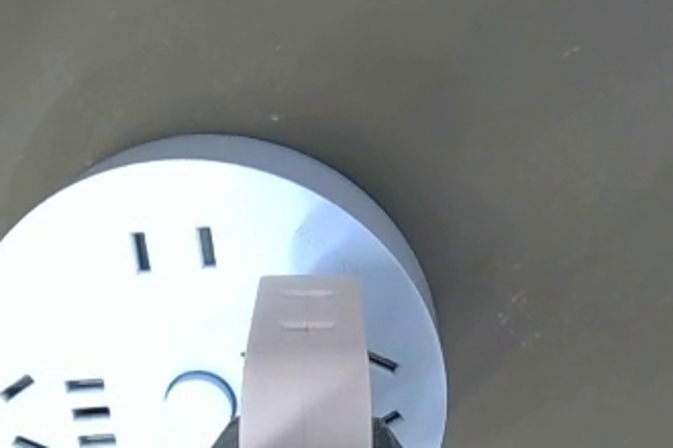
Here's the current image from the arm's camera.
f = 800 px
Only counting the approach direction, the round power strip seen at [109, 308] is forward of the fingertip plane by 0.022m.
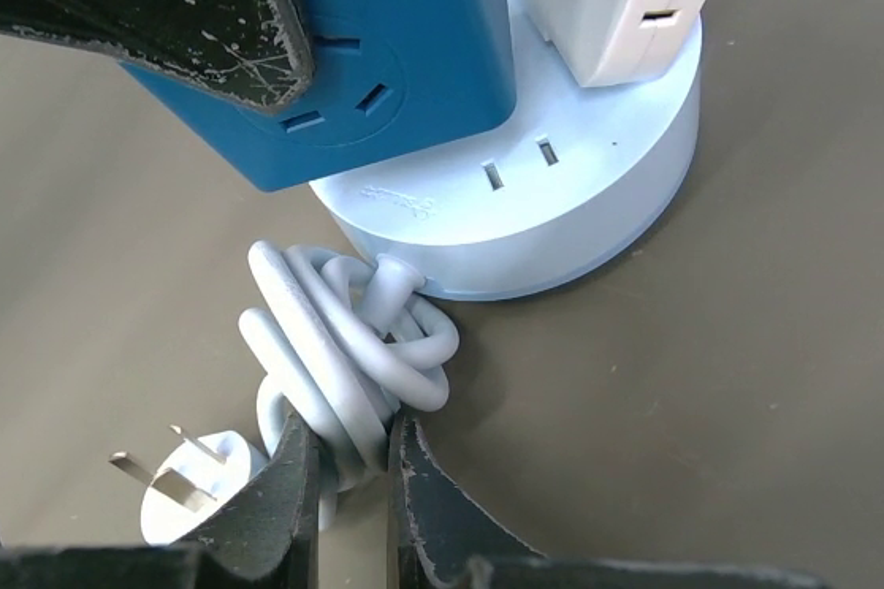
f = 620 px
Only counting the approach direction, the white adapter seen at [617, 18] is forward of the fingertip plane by 0.038m.
